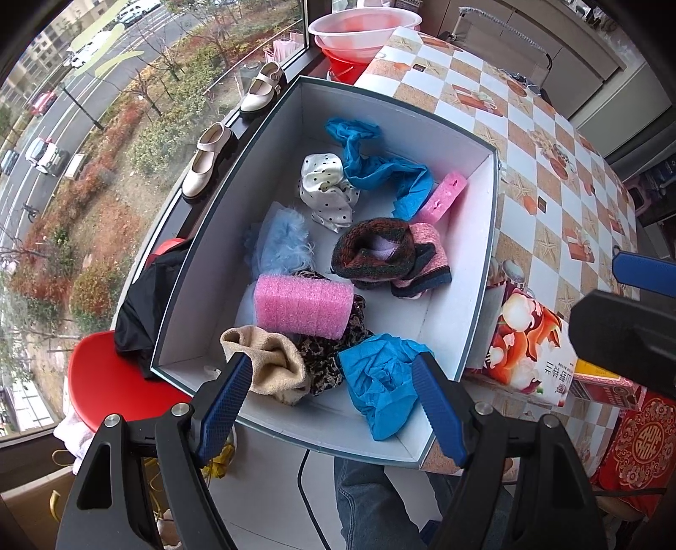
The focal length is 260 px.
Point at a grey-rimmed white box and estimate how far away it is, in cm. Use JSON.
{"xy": [472, 236], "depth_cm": 20.1}
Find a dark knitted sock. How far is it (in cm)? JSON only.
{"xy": [372, 250], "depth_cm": 20.3}
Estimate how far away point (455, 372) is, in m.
0.157
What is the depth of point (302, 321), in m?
0.185
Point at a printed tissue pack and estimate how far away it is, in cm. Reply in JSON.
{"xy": [527, 351], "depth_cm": 19.0}
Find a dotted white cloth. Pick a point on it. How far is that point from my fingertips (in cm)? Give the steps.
Where the fingertips would meet: pixel (331, 356), depth ≈ 13.1 cm
Dotted white cloth: pixel (327, 188), depth ≈ 21.3 cm
Ahead = object depth - fingertip depth = 21.3 - 13.1 = 8.2 cm
Right of the fingertips ≈ -0.3 cm
Down from the fingertips ≈ -12.1 cm
Straight-line distance = √(ahead² + right² + down²) = √(8.2² + (-0.3)² + (-12.1)²) = 14.6 cm
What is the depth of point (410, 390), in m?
0.168
